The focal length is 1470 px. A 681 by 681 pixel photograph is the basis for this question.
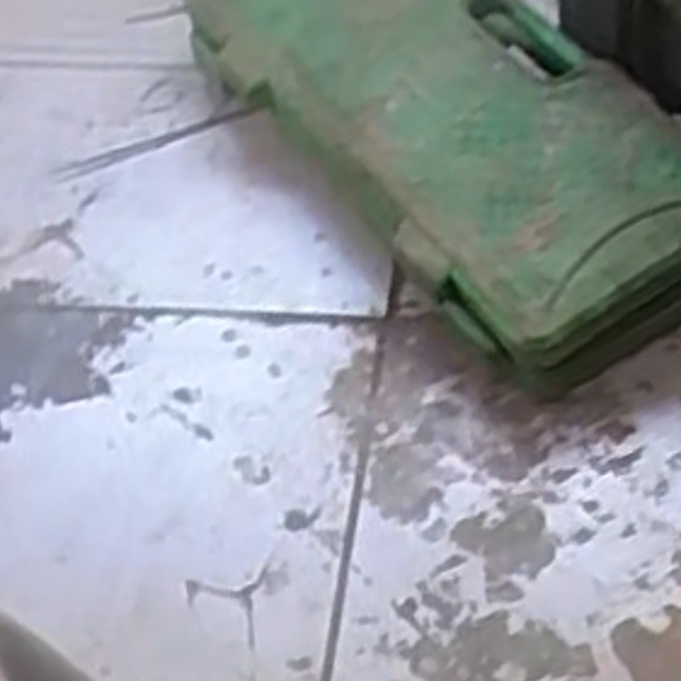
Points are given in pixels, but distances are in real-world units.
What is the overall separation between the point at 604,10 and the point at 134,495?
490mm

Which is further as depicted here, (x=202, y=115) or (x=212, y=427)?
(x=202, y=115)

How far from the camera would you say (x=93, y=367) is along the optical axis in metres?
1.021

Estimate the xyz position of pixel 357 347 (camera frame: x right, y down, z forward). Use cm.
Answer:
(1.2, 0.5, 100.2)

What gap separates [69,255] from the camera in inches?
43.60

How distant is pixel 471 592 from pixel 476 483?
81 millimetres

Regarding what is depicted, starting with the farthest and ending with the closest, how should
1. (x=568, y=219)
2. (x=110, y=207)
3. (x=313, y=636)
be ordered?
1. (x=110, y=207)
2. (x=568, y=219)
3. (x=313, y=636)

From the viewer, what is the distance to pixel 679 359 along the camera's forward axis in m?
0.963

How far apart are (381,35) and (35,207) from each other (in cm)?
29.4

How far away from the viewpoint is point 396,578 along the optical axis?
2.863 feet

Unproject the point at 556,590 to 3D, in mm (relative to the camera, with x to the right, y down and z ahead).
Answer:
(128, 148, 855)

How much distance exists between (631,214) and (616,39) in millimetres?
192

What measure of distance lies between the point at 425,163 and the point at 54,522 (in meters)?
0.338

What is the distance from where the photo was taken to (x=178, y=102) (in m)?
1.191

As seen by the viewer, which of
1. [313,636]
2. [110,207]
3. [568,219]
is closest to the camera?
[313,636]

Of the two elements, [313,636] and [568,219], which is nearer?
[313,636]

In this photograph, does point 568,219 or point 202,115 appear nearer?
point 568,219

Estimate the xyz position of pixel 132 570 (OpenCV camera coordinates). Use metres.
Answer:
(-0.128, 0.142, 0.900)

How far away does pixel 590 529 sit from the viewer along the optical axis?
2.880 ft

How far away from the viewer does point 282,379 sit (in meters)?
0.993

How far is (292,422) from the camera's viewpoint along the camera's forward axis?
0.968m

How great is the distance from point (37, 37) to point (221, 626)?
613 mm

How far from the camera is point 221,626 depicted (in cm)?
86.7
